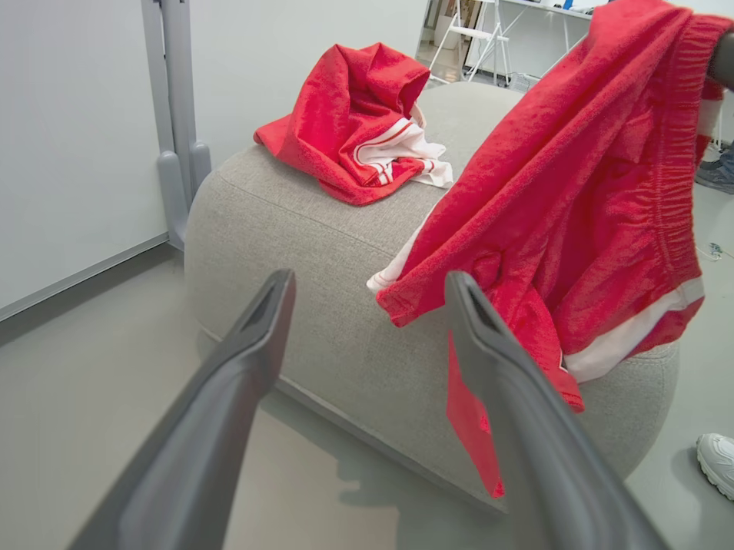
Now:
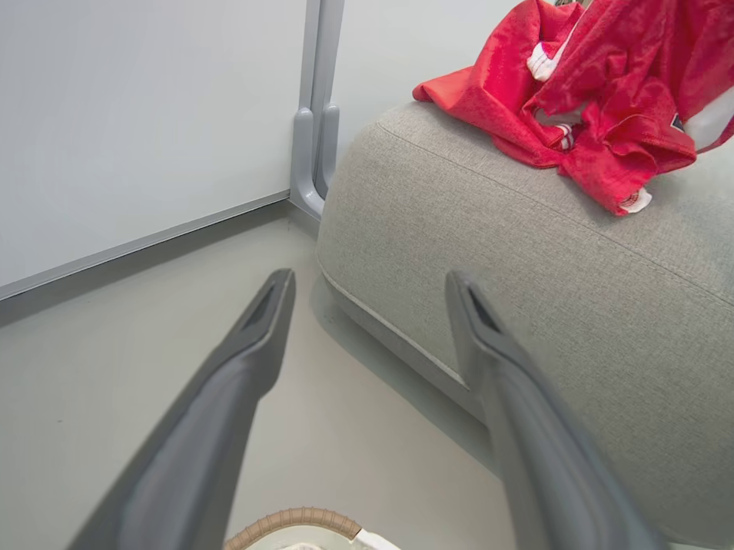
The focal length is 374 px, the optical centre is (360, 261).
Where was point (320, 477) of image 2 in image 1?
hidden
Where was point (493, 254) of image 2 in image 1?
[326, 291]
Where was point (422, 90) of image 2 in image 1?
[258, 135]
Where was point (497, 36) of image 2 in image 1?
[311, 83]
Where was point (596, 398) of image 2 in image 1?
[433, 410]
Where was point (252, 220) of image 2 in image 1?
[134, 268]
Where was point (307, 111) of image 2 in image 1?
[170, 154]
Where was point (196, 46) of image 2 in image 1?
[23, 109]
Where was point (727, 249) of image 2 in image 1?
hidden
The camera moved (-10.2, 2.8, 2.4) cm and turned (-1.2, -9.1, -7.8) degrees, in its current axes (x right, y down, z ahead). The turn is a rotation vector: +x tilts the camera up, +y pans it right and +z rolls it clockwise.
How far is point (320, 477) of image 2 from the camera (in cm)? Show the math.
Match in image 1: hidden, so can't triangulate
Depth ≈ 42.4 cm
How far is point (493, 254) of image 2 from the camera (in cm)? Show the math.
Match in image 1: (326, 291)
Lens distortion: small
Corrected for the turn = (326, 291) rotated by (1.2, 9.1, 7.8) degrees = (382, 282)
Parallax in x = 382 - 493 = -111 px
Pixels from centre = 382 - 360 = 22 px
Depth = (focal length × move right - pixels from centre × move ahead) / parallax = (374 × (-10.2) - 22 × 2.4) / (-111) = (-3814.8 - 52.8) / (-111) = -3867.6 / (-111) = 34.8 cm
